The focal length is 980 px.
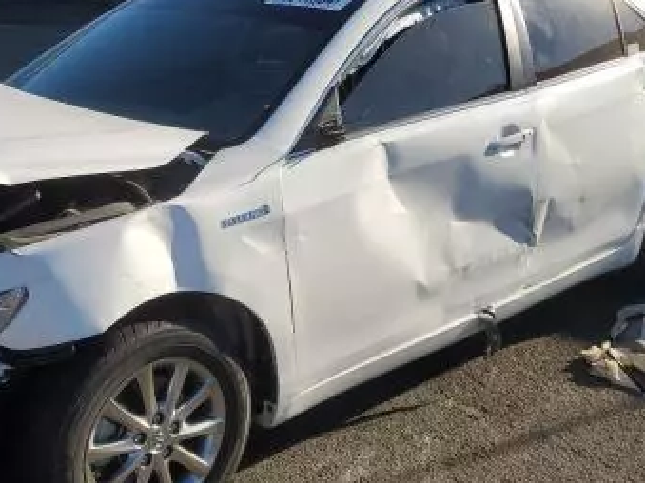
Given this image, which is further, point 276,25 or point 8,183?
point 276,25

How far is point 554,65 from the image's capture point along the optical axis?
421 cm

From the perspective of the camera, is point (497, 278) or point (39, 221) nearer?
point (39, 221)

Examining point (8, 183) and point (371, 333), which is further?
point (371, 333)

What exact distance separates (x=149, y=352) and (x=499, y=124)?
176 centimetres

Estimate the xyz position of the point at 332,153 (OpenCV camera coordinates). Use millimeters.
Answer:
(29, -292, 3259)

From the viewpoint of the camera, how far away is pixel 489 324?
396 cm

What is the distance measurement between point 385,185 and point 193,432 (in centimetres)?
108

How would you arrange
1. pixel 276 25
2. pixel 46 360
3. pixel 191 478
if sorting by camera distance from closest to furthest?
1. pixel 46 360
2. pixel 191 478
3. pixel 276 25

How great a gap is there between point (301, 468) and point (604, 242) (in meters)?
1.88

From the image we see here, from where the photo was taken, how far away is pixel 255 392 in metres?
3.26

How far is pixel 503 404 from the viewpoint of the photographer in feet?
13.1

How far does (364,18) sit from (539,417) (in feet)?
5.53

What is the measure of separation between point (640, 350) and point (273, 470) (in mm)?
1911

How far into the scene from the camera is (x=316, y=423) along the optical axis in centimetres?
380

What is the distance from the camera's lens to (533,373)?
4.28 m

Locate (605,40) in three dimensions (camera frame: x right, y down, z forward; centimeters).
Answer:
(125, -89, 451)

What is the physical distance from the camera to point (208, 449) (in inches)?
122

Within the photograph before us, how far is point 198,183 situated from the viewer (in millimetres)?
2965

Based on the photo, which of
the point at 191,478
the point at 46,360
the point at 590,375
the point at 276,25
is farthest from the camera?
the point at 590,375

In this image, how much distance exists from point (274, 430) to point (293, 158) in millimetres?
1155

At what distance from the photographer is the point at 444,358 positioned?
438 cm

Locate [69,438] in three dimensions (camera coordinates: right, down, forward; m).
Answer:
(-0.70, 0.55, 2.66)
